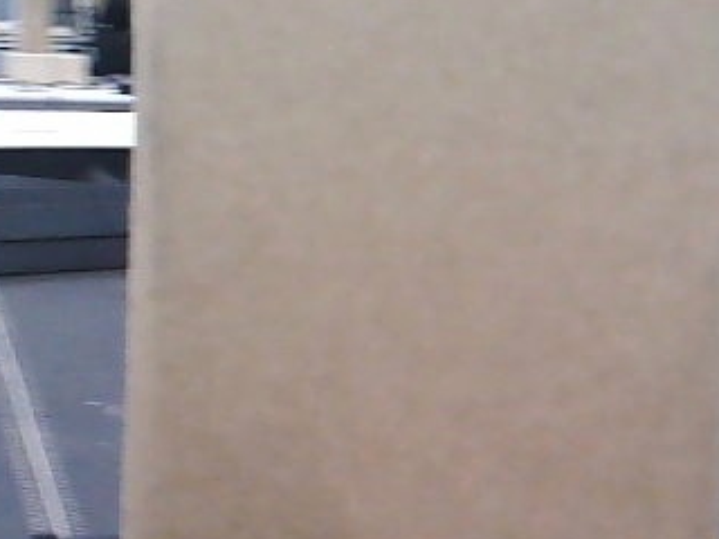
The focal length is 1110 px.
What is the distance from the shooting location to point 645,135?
0.280 feet

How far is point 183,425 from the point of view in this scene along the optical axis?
86 millimetres

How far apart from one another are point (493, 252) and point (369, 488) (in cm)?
2.1

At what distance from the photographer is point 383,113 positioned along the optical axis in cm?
8.6

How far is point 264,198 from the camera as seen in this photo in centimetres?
8.6

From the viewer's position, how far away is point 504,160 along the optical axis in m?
0.086

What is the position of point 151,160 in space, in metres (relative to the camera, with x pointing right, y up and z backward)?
(-0.016, 0.008, -0.086)

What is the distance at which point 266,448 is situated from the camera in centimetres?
8.6

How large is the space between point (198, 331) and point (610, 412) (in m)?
0.033

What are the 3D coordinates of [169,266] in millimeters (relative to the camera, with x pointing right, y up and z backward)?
(-14, 0, -86)

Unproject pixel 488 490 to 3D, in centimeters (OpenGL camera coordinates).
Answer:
(1.0, -1.7, -8.7)

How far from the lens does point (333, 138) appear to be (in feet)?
0.283

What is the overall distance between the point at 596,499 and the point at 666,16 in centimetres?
3.8

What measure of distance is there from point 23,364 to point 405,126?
0.984 m

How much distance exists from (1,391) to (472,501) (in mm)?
924

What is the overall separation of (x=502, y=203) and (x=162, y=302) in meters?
0.027

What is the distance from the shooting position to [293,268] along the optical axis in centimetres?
8.6

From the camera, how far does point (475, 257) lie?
0.086 metres
